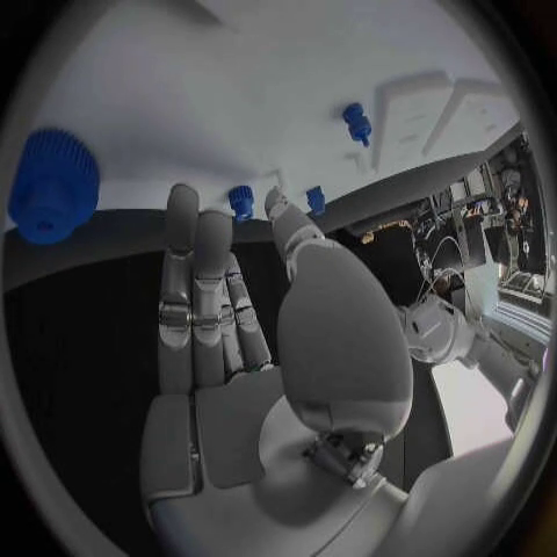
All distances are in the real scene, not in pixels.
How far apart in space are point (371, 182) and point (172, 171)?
0.249 m

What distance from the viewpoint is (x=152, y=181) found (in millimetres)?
74

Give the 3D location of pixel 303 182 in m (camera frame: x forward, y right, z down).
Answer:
(0.153, 0.031, -0.080)

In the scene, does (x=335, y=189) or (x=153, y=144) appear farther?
(x=335, y=189)

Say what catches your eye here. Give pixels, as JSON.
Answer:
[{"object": "blue gear", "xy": [52, 185]}]

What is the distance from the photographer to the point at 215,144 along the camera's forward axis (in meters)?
0.073

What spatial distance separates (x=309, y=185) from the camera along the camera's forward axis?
0.527ft

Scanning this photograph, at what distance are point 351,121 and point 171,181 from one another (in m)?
0.117

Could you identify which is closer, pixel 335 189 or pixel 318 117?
pixel 318 117

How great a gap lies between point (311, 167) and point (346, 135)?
0.042 m

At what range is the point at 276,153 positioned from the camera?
0.323ft

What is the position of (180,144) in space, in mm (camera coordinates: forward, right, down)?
(62, -49, -55)

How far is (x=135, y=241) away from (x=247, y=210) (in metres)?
0.140

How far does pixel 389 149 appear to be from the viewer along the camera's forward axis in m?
0.099

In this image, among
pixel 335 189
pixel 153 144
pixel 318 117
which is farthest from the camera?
pixel 335 189

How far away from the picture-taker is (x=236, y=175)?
0.108m

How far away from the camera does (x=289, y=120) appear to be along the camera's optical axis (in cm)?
7.2

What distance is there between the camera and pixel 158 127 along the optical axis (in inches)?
1.83
